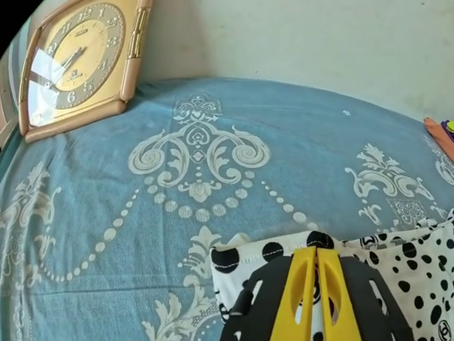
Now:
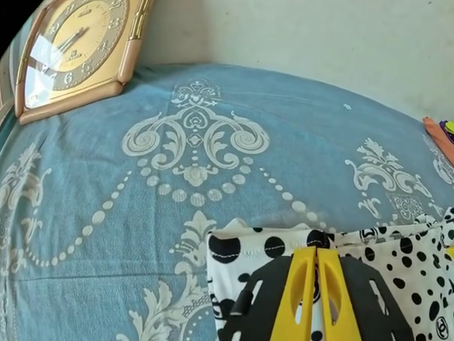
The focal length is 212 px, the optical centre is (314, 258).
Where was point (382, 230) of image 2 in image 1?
[383, 237]
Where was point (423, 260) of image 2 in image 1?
[428, 262]
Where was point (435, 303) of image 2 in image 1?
[437, 307]
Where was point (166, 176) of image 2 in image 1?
[172, 193]
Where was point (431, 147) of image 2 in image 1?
[433, 148]
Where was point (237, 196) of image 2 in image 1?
[240, 210]
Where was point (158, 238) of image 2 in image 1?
[167, 253]
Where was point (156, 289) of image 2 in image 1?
[167, 301]
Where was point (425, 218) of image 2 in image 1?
[427, 222]
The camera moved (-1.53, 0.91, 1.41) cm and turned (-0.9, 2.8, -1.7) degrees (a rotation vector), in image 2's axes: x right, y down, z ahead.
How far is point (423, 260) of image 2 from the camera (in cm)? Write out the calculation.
Same point in image 1: (428, 262)
Lens distortion: too large to triangulate
Depth by eye: about 40.3 cm
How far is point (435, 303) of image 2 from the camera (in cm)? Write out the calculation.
Same point in image 1: (437, 307)
Lens distortion: too large to triangulate
Depth by eye: about 37.2 cm
